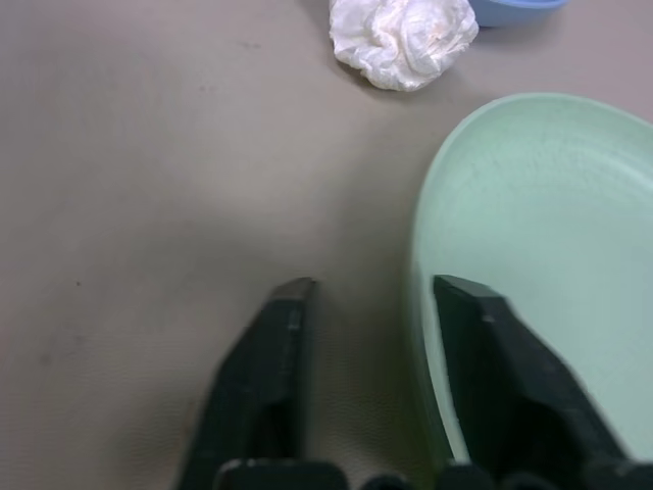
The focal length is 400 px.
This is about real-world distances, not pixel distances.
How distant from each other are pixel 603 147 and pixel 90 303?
0.188m

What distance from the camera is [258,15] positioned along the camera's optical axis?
6.14 inches

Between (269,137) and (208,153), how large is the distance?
0.84 inches

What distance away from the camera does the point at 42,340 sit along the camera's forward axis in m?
0.088

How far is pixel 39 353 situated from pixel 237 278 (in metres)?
0.046

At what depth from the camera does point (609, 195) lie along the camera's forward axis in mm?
165

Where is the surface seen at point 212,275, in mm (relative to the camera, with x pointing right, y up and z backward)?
(-28, -8, -106)

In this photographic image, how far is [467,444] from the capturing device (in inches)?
3.05

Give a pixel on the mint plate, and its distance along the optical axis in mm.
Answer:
(531, 235), 141 mm

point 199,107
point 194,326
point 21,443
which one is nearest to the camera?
point 21,443

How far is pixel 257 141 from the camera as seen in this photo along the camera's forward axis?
0.129 metres

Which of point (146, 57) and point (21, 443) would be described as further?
point (146, 57)

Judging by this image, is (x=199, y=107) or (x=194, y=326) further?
(x=199, y=107)

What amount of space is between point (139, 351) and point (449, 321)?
0.070m

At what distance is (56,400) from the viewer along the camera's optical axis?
8.4 centimetres

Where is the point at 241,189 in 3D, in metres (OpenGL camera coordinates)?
(-0.023, 0.017, -0.120)

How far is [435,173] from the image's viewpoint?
0.124 meters

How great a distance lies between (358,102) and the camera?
15.3cm
